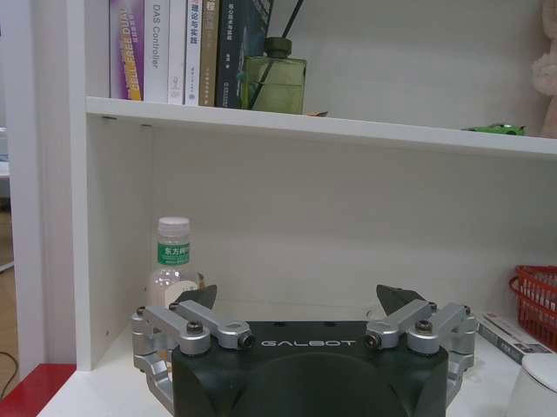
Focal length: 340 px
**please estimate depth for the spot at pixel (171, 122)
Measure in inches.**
17.9 in

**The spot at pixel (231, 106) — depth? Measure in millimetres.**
451 mm

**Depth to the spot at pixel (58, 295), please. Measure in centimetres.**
68.5 cm

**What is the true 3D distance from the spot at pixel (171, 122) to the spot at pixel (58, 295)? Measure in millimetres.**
475 mm

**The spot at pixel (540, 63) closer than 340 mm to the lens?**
no

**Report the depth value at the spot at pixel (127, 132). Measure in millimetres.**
510 mm

